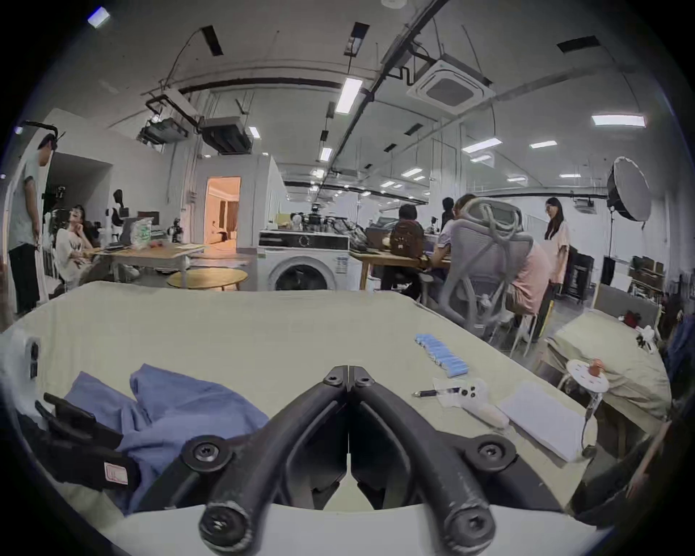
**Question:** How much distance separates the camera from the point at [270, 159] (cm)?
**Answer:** ~518.0 cm

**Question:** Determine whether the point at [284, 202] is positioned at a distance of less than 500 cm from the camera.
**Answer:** No

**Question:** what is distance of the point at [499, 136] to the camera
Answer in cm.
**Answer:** ~318.6 cm

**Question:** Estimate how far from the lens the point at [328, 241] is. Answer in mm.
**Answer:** ~1287 mm

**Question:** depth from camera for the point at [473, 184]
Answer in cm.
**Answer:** ~569.0 cm

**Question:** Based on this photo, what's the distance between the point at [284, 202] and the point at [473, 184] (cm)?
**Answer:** ~679.4 cm

